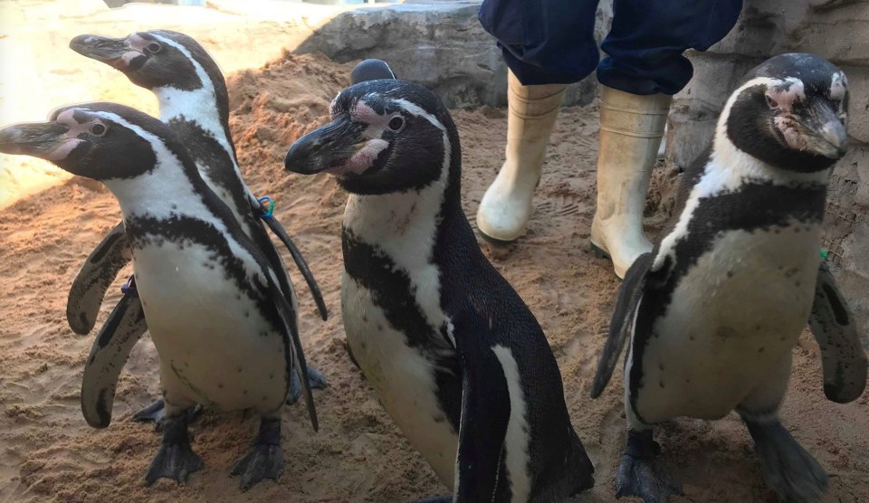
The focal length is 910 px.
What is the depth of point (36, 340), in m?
1.344
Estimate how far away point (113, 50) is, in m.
1.198
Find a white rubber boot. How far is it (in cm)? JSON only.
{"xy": [625, 173], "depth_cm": 146.2}
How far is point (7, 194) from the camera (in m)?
1.859
